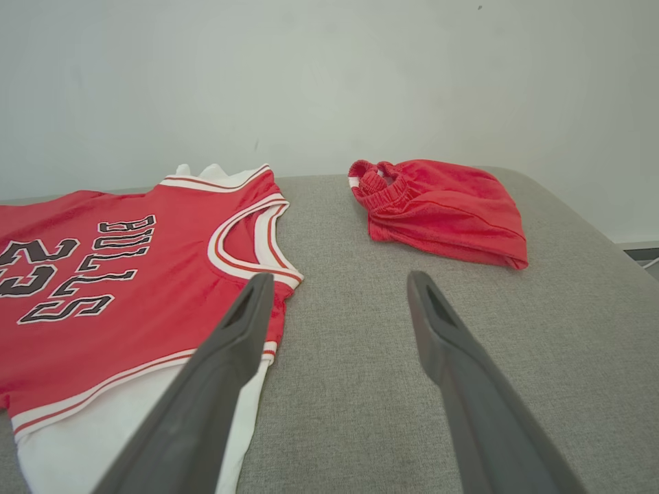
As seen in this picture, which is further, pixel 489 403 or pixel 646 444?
pixel 646 444

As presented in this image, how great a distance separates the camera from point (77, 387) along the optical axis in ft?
0.727

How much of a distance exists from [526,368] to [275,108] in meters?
0.534

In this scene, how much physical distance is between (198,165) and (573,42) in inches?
27.22

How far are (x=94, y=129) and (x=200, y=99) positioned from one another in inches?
7.74

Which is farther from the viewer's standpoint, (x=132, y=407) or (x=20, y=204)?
(x=20, y=204)

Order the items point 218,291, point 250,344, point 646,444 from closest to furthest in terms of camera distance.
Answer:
point 250,344
point 646,444
point 218,291

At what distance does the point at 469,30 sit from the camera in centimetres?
51.9

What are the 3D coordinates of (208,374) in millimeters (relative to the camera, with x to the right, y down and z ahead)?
(-26, 27, 73)

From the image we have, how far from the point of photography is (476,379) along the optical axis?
0.225 feet

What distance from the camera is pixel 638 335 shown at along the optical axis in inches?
9.64

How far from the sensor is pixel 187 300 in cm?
27.8

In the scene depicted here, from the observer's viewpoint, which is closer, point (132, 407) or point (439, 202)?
point (132, 407)

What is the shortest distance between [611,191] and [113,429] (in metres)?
0.929

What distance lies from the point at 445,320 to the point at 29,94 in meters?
0.755

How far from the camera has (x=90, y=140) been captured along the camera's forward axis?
0.606 metres

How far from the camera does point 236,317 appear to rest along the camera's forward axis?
91 millimetres

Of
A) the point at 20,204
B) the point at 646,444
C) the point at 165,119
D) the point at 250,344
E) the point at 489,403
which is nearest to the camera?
the point at 489,403

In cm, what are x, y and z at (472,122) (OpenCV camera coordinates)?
(26.4, -23.0, 60.5)

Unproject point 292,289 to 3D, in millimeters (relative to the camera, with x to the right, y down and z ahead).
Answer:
(-31, 35, 281)

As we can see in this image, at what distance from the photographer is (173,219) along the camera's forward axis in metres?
0.374

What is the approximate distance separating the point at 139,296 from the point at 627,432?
1.176 feet

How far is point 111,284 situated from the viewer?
0.298 m
